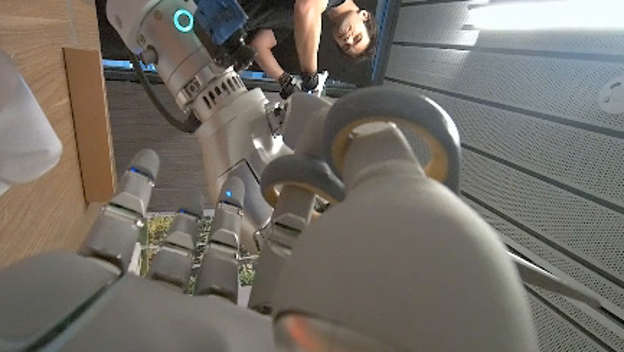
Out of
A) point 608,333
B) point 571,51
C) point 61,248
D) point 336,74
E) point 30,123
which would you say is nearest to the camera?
point 30,123

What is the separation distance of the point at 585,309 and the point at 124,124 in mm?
2215

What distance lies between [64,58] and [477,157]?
165.2 centimetres

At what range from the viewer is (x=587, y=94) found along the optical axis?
129.3 centimetres

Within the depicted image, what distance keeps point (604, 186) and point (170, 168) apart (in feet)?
6.313

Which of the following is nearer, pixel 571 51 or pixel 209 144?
pixel 209 144

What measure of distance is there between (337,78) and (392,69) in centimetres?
35.3

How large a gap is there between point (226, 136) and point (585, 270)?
1468mm

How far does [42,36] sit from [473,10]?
1.800m

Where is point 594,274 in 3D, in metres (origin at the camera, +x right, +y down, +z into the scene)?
(0.956, 0.324, 1.219)

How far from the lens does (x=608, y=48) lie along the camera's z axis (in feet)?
4.113

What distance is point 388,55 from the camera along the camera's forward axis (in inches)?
90.60

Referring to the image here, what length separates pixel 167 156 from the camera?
184.9 cm

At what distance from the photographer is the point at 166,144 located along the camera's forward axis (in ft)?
6.044

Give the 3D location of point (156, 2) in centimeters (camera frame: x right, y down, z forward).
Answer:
(-10.2, -10.3, 21.0)

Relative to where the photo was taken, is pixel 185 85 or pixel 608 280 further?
pixel 608 280

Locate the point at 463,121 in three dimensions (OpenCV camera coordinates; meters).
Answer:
(0.728, -0.232, 1.750)

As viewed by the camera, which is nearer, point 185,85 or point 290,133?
point 185,85

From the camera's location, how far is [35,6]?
0.408 metres

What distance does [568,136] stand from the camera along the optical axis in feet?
4.369

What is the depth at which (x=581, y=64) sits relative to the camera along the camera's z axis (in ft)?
4.325

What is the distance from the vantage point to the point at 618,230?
117.3 cm

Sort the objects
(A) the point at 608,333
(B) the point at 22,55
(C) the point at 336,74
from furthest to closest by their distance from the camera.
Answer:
(C) the point at 336,74, (A) the point at 608,333, (B) the point at 22,55
